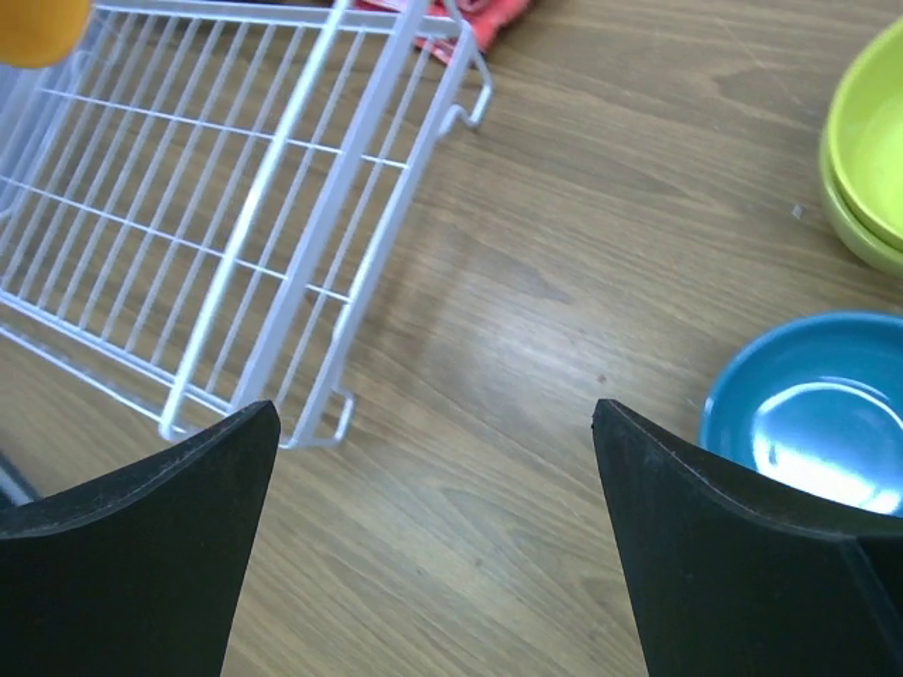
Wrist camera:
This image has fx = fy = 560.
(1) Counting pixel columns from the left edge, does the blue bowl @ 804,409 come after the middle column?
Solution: Yes
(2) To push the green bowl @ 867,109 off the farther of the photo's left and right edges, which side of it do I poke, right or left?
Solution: Right
